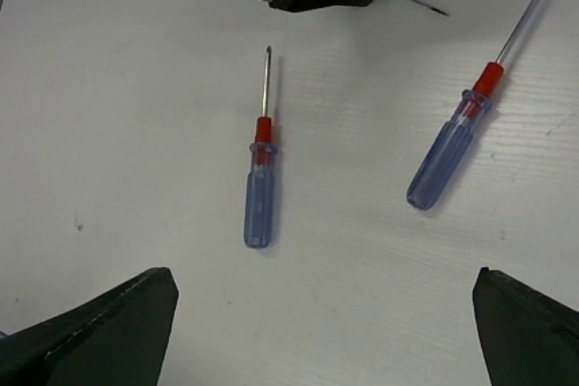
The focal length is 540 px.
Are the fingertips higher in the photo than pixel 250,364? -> Yes
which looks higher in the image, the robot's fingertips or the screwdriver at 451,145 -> The screwdriver at 451,145
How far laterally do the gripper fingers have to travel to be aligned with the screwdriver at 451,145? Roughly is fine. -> Right 8 cm
